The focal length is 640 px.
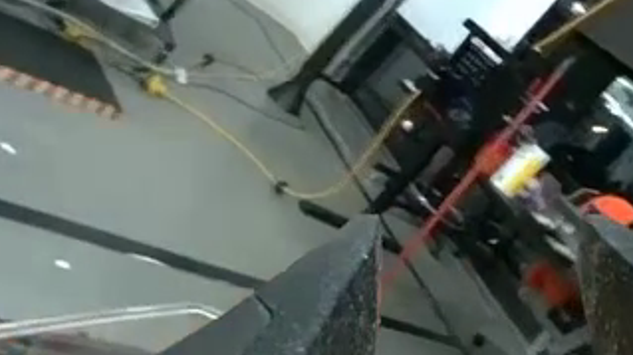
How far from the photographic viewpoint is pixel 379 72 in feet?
14.156

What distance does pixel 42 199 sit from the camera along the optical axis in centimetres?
193.8

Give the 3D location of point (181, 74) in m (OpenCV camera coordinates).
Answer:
(-0.662, -0.523, 3.331)

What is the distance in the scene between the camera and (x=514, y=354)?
328.4 cm

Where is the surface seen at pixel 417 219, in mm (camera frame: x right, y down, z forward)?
(639, 258, 3999)

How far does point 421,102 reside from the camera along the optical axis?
260.6 centimetres

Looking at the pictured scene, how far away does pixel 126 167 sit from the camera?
2.357m

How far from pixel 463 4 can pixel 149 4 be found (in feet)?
6.504

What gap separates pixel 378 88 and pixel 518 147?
2013 mm

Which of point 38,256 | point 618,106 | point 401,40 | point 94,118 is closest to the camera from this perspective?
point 38,256

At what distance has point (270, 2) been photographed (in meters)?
4.135

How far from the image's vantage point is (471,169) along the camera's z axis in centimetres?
240.4

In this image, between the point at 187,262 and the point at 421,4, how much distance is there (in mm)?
2807

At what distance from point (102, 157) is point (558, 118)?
2.761 meters

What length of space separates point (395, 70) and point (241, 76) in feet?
3.393

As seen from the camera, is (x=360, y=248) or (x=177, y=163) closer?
(x=360, y=248)

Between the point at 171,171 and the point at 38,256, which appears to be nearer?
the point at 38,256

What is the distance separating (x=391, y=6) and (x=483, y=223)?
5.058 feet

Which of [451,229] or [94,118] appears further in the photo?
[451,229]

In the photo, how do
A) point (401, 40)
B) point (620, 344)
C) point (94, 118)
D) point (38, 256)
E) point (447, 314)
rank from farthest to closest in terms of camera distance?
point (401, 40)
point (447, 314)
point (94, 118)
point (38, 256)
point (620, 344)

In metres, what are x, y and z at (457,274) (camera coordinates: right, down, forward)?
(0.860, 0.589, 3.870)

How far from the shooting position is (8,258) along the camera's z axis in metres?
1.709

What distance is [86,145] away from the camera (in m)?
2.283
